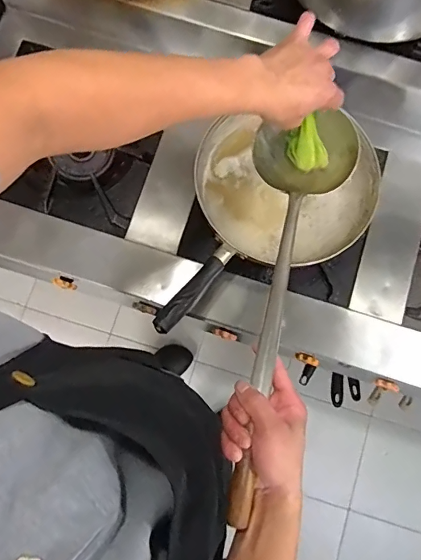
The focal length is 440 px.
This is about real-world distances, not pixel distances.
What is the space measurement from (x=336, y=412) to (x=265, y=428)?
3.631ft

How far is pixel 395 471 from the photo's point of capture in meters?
1.360

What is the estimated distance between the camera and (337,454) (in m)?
1.401

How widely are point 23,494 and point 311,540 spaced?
1.450m

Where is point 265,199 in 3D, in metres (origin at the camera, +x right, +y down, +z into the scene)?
(0.086, -0.127, 0.688)

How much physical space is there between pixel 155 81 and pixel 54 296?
1107mm

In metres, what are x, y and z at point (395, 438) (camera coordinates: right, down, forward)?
(0.584, 0.499, 1.377)

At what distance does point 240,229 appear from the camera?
686 millimetres

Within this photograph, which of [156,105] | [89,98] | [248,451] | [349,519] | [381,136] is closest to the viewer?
[89,98]

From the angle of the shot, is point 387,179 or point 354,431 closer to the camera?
point 387,179

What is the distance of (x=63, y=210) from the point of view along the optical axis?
2.451 feet

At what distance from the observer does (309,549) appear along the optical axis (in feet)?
4.575

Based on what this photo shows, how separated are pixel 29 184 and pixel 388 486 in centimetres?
132.3

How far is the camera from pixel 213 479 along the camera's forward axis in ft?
1.297

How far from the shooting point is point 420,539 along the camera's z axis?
4.321 feet

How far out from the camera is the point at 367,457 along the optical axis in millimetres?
1366

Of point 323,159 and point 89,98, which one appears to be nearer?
point 89,98

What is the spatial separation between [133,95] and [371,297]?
0.531m

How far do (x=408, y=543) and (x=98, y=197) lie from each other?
134.0cm

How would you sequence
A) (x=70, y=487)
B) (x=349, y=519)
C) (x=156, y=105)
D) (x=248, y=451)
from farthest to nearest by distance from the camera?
1. (x=349, y=519)
2. (x=248, y=451)
3. (x=156, y=105)
4. (x=70, y=487)

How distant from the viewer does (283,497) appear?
0.398m

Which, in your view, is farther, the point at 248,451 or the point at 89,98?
the point at 248,451

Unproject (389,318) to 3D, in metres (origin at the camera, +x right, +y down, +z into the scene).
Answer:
(0.296, 0.063, 0.721)
